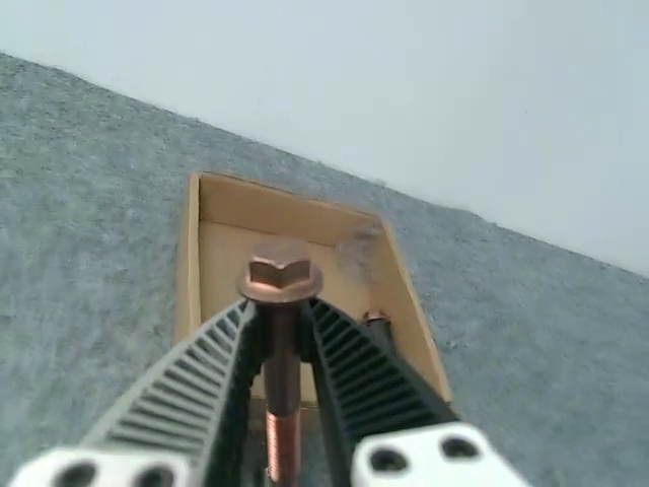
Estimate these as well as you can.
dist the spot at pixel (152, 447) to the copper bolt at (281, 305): 4.4 cm.
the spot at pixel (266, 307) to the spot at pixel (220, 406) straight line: 3.4 cm.
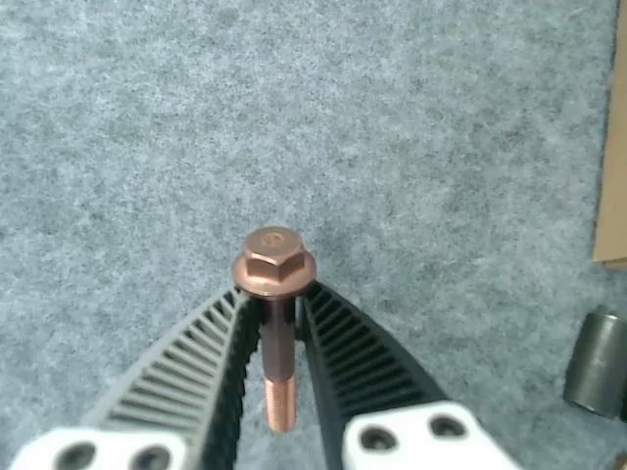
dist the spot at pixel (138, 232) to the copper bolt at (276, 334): 9.2 cm.
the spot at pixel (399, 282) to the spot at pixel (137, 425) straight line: 12.6 cm.
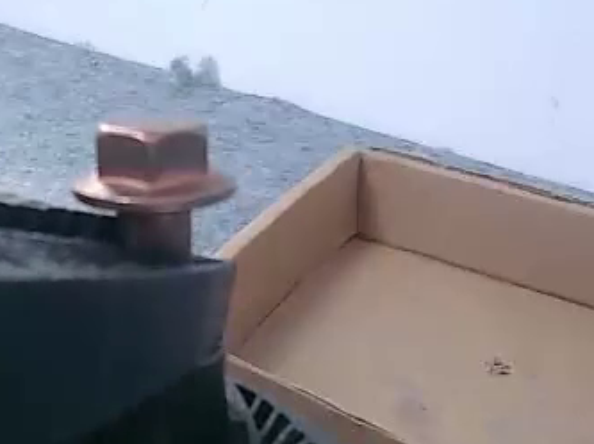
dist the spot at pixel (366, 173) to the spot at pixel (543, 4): 13.4 cm.
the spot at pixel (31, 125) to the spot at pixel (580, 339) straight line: 32.9 cm.
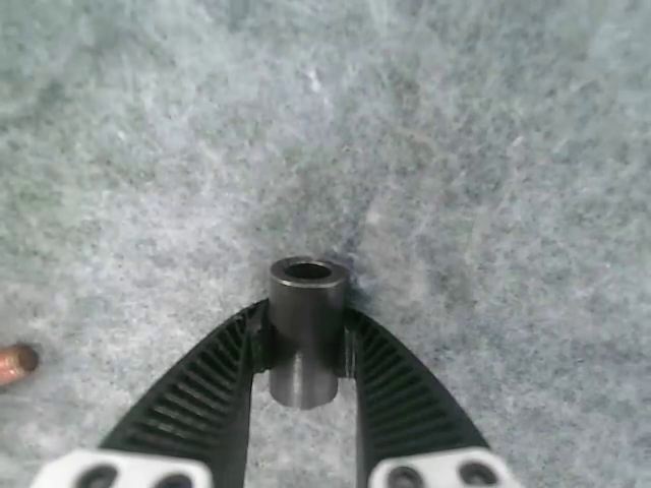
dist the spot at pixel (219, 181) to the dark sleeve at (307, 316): 4.1 cm.
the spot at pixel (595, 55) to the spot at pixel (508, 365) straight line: 8.1 cm.
